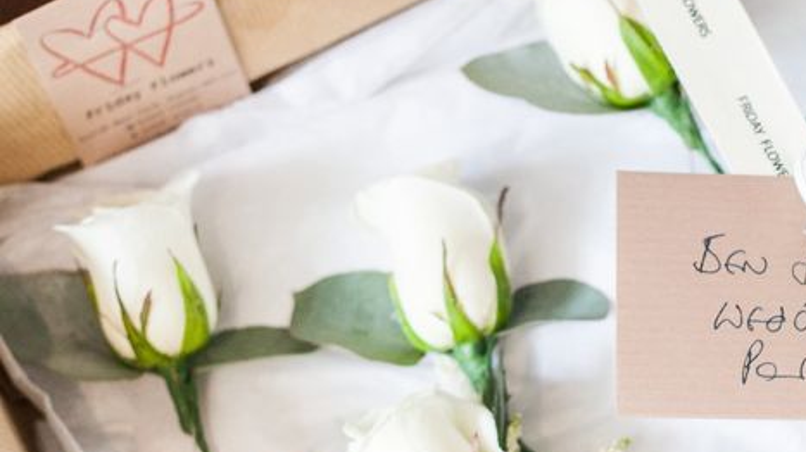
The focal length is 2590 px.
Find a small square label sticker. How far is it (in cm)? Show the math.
Pixel: (133, 54)
Edge pixels: (47, 94), (220, 16)
Size in pixels = √((220 − 47)² + (94 − 16)²) = 190 px
Real size ≈ 4.8 cm
Depth = focal length × real size / size in pixels = 2590 × 4.8 / 190 = 65.4 cm
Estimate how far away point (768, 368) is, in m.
0.599
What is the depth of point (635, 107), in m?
0.677
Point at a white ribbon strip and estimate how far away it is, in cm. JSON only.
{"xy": [746, 107], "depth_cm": 63.5}
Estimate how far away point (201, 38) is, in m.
0.667
